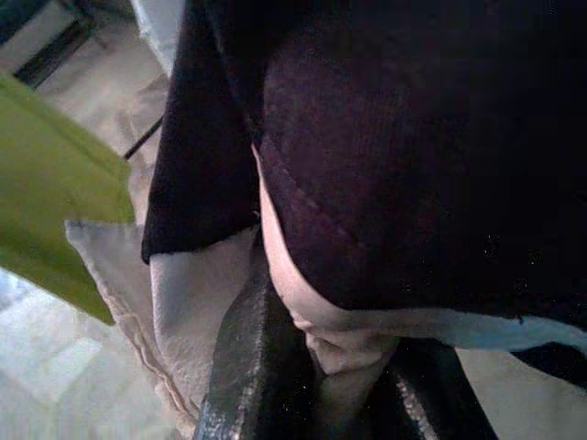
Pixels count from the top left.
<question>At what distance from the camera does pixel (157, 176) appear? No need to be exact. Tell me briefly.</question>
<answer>The range from the camera to pixel (157, 176) is 8 cm.</answer>
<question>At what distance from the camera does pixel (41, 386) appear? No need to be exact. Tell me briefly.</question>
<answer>The range from the camera to pixel (41, 386) is 89 cm.</answer>
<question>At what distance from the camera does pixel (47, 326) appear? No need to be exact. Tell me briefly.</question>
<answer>The range from the camera to pixel (47, 326) is 95 cm.</answer>
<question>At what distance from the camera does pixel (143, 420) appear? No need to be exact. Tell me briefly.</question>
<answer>The range from the camera to pixel (143, 420) is 79 cm.</answer>
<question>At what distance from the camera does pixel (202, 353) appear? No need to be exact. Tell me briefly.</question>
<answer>The range from the camera to pixel (202, 353) is 9 cm.</answer>
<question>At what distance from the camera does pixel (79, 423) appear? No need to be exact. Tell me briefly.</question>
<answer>The range from the camera to pixel (79, 423) is 83 cm.</answer>
